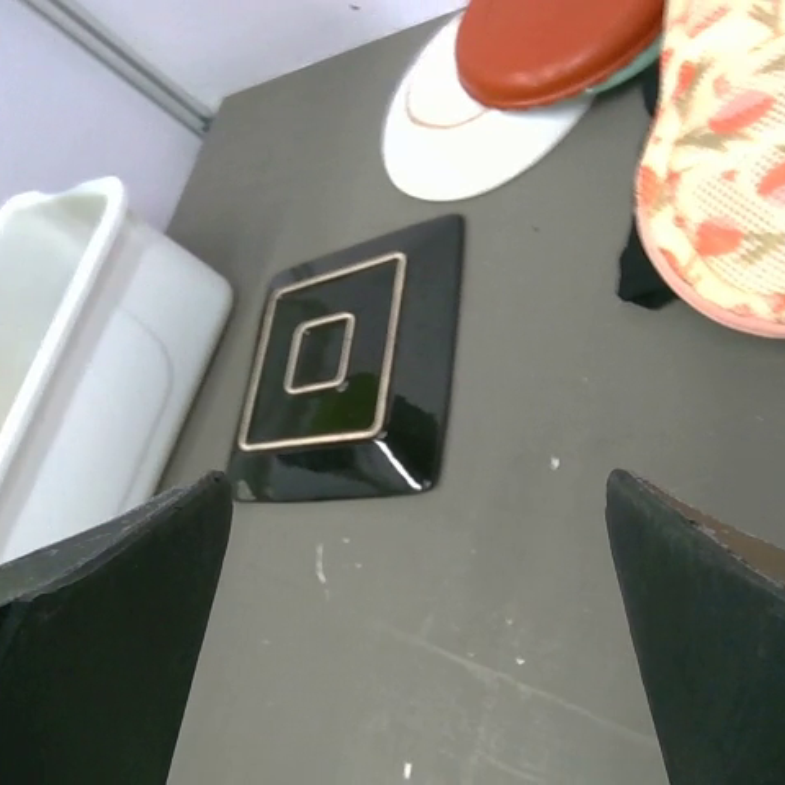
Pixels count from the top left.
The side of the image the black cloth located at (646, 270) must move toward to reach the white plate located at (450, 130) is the left.
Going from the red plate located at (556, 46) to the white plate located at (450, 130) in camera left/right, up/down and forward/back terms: 6.8 cm to the left, 2.8 cm down and 6.6 cm forward.
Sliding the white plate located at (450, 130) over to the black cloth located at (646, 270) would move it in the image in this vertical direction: down.
